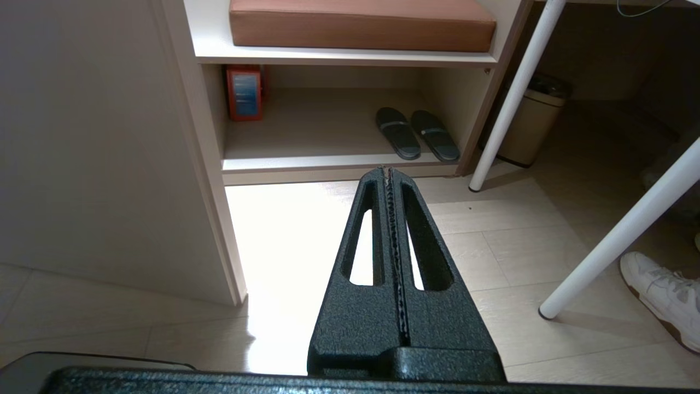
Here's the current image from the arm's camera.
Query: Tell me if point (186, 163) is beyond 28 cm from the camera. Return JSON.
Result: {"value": true}
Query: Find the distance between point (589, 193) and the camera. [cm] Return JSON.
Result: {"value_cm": 127.2}
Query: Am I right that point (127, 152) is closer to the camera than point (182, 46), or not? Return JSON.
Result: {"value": false}
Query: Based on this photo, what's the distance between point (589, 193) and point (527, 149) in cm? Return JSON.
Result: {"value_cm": 27.2}
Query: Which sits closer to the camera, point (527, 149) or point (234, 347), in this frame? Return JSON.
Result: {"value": "point (234, 347)"}
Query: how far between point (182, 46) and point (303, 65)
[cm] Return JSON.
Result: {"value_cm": 99.6}
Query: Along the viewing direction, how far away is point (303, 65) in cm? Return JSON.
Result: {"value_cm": 138.7}
